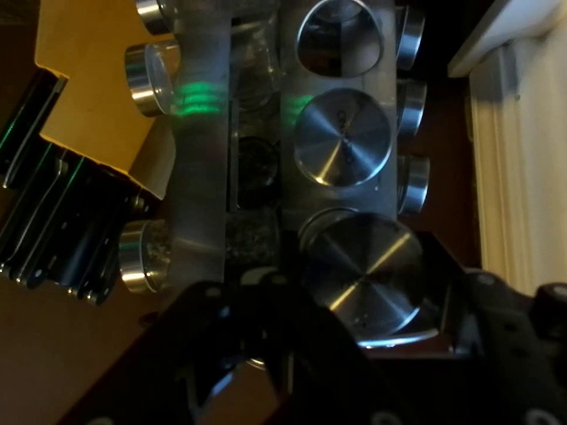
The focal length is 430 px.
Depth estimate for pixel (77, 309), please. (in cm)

Approx. 46.4 centimeters

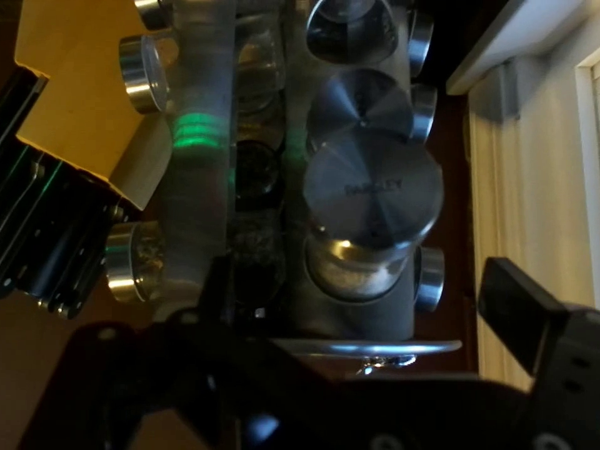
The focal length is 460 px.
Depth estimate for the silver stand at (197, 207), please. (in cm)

Approx. 21.8 centimeters

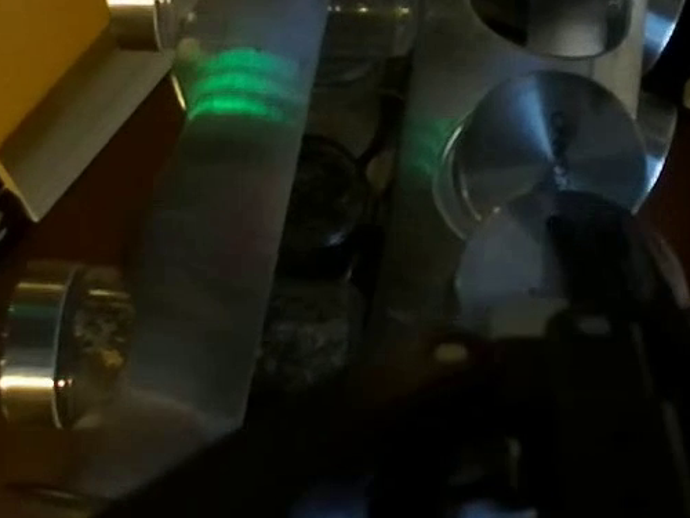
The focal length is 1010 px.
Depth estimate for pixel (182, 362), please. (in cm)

Approx. 24.7 centimeters

